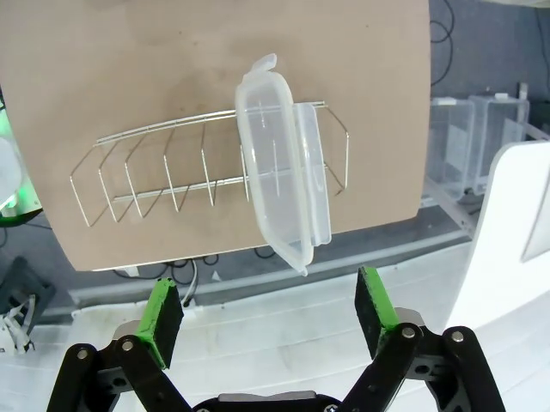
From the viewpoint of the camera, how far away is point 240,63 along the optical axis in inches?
13.38

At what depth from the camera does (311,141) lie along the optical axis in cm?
25.6

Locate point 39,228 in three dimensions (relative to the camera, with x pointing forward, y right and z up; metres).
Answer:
(1.467, -1.413, -0.104)

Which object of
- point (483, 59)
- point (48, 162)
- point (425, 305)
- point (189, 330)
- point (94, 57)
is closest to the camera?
point (94, 57)

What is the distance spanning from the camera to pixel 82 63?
1.015 feet

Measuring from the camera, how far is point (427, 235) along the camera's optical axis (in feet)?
5.47

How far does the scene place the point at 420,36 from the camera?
336 mm

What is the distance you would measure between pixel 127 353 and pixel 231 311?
66.87 inches

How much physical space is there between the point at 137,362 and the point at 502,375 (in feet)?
5.18

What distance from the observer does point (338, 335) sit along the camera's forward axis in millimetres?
1450

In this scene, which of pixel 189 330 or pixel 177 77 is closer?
pixel 177 77

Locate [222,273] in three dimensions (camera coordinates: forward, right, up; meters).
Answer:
(1.685, -0.312, -0.344)

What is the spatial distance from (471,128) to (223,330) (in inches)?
64.17

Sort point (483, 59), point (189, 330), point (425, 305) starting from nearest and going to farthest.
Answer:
1. point (483, 59)
2. point (425, 305)
3. point (189, 330)

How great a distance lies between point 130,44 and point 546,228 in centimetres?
94.8

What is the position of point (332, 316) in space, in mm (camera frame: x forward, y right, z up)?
(1542, 278, -545)

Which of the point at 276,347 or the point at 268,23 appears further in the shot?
the point at 276,347

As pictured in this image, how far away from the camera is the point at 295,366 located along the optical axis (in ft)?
4.41

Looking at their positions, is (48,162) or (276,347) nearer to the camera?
(48,162)

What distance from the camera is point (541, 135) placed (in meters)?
1.28

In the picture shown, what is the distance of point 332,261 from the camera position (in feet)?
5.56

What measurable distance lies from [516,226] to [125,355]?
2.497 ft

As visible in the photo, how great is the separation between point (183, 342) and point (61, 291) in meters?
0.98
